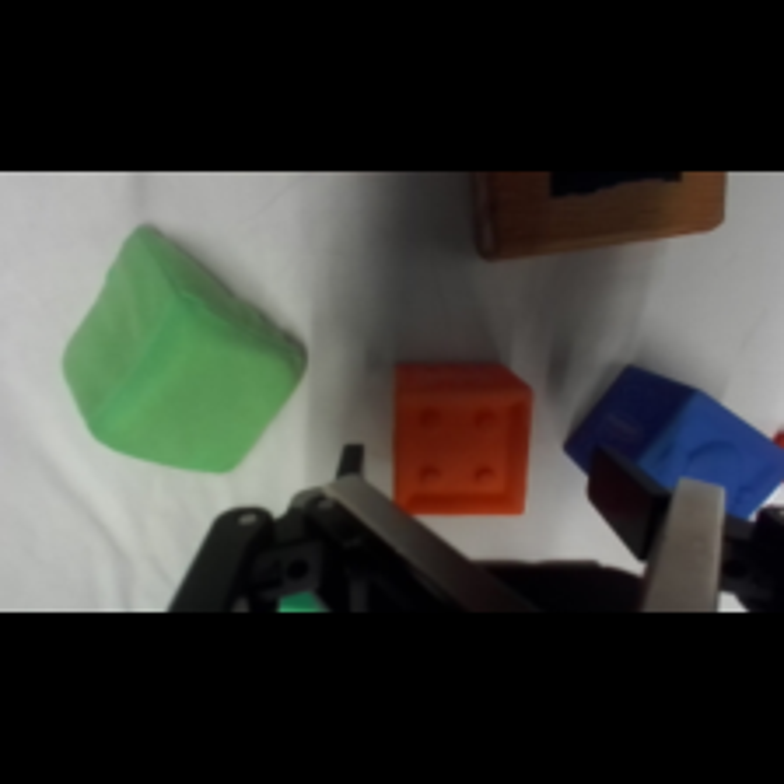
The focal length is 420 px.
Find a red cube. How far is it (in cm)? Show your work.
Pixel: (460, 439)
Endpoints: (393, 439), (526, 439)
Span in pixels = 526 - 393 = 133 px
True span ≈ 5.5 cm
Distance = focal length * true span / span in pixels = 420 * 5.5 / 133 = 17.4 cm
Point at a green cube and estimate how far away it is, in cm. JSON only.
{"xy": [183, 351], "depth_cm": 16.8}
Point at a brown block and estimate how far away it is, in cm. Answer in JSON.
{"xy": [596, 211], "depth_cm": 16.3}
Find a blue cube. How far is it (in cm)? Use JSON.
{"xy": [673, 446], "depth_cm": 17.3}
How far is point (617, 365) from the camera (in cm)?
21.6
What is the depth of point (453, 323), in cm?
21.1
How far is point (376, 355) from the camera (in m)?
0.214
